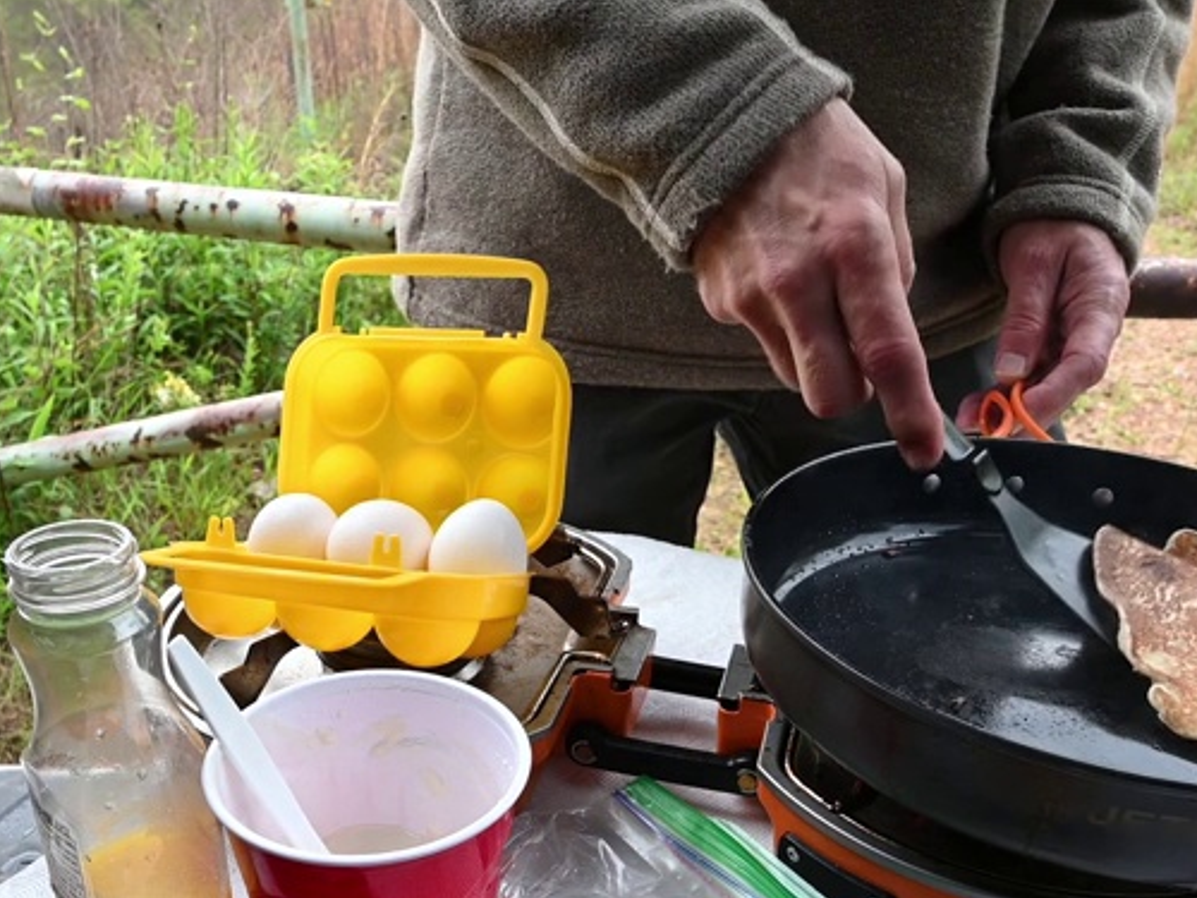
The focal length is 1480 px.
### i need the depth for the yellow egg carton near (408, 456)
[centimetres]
57 centimetres

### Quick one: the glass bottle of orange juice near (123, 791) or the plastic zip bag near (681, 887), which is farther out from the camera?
The plastic zip bag

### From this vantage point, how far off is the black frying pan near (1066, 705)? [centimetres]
47 centimetres

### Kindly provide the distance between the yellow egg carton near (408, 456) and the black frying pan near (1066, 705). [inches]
10 inches

